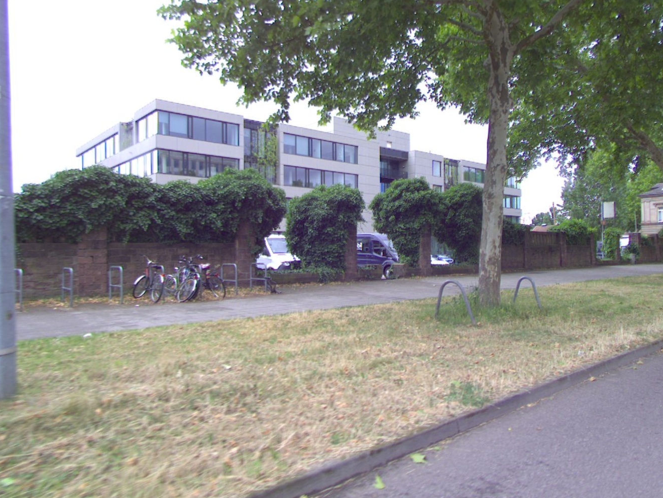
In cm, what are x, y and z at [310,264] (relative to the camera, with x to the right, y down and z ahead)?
(-83, 58, 1918)

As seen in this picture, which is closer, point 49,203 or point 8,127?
point 8,127

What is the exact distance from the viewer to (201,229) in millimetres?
15606

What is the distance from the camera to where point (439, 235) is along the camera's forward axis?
25.6 m

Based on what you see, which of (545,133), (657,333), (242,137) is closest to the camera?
(657,333)

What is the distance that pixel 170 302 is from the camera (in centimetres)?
1247

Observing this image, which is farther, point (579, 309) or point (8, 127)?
point (579, 309)

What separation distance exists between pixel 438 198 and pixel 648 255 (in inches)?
1153

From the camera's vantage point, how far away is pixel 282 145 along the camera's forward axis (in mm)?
59169

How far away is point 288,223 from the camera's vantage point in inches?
780

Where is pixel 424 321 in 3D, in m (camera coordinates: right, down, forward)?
(1.70, 1.27, 9.11)

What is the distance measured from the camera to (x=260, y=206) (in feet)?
54.1

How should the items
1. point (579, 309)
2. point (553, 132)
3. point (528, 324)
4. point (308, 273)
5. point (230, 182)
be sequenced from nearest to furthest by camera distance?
point (528, 324)
point (579, 309)
point (230, 182)
point (308, 273)
point (553, 132)

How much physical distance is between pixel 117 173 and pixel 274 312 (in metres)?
6.58

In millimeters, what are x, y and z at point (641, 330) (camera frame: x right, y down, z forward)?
(4779, 1210, 7691)

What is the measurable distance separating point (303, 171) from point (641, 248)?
128ft

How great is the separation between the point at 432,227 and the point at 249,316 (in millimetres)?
14525

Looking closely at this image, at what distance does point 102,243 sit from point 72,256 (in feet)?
2.57

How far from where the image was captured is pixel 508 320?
895 centimetres

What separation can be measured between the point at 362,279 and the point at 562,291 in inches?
301

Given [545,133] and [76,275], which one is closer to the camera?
[76,275]

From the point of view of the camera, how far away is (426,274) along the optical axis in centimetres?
2246

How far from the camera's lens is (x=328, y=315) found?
33.1 ft
